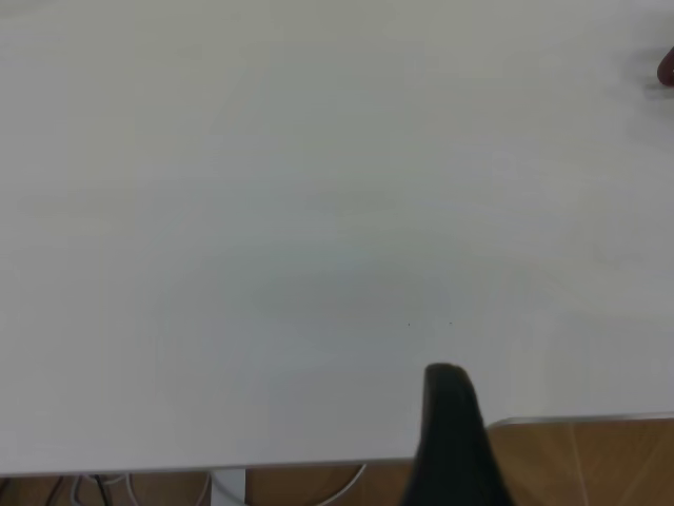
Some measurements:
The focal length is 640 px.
Operator: In this photo, does the spot at <495, 196> lie less than 30 centimetres from the point the shot was taken from? (yes/no)
Robot: No.
Operator: Which lies at the greater depth: the spot at <568, 465> or the spot at <451, 69>?
Robot: The spot at <568, 465>.
Operator: depth from camera for the spot at <363, 413>
Roughly is fine. Say it as you would aloud.
Robot: Forty-six centimetres.
Operator: Estimate, in the real 3D scene, the distance from the spot at <216, 385> to the spot at <378, 149>. Roughly is fine. Say it as you would aloud.
Robot: Twenty-four centimetres.
Operator: is the spot at <216, 385> further away than 23 centimetres from cam
(yes/no)
Robot: Yes.
Operator: Can you estimate how far the spot at <363, 413> is from the spot at <495, 196>? Roughly is fine. Say it as you would aloud.
Robot: Twenty-one centimetres.
Operator: Now determine: the spot at <378, 149> or the spot at <479, 434>, which is farther from the camera?
Robot: The spot at <378, 149>.
Operator: How far is the spot at <451, 69> to the spot at <568, 465>? Roughly is fine. Say it as you would aloud.
Robot: Ninety-five centimetres.
